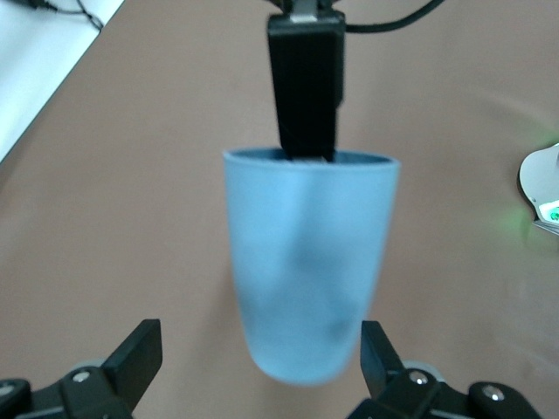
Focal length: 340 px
Prompt: How far away does pixel 516,195 sit from the point where this was shot? Tell me briefly.
Response: It's about 68.9 cm away.

Prompt: distance camera pixel 104,94
Tell me briefly.
Response: The camera is 66.6 cm from pixel 104,94.

Prompt: In this photo, does pixel 176,323 lie less than 30 cm from the point the shot was taken from?
Response: No

Prompt: Need to know if pixel 116,47 is further from the camera than pixel 245,390.
Response: Yes

Prompt: Depth order question: does pixel 269,153 come after pixel 27,340 going away from the camera?
Response: No

Prompt: Roughly how far is pixel 516,195 from pixel 269,153 in the actual scene? Tell me briefly.
Response: Estimated: 67.9 cm.

Prompt: Estimate the distance that separates pixel 27,340 and pixel 176,323. Tell me briefly.
Response: About 23.8 cm apart.

